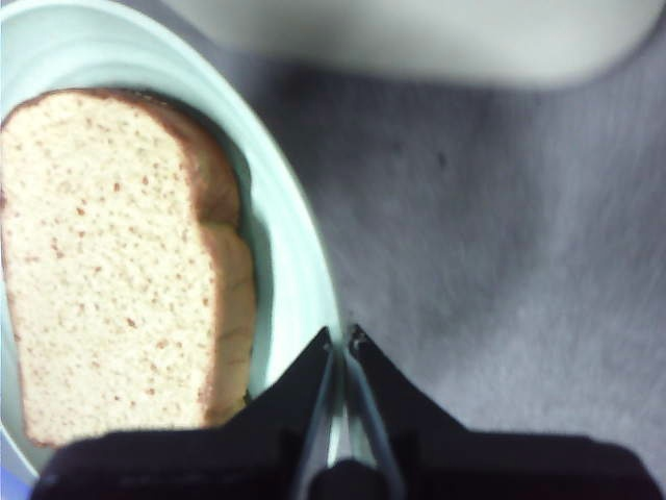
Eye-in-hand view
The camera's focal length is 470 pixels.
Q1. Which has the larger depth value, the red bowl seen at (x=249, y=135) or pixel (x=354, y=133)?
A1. red bowl not visible

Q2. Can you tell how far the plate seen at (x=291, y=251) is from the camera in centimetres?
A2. 15.9

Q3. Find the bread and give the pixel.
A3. (x=105, y=261)

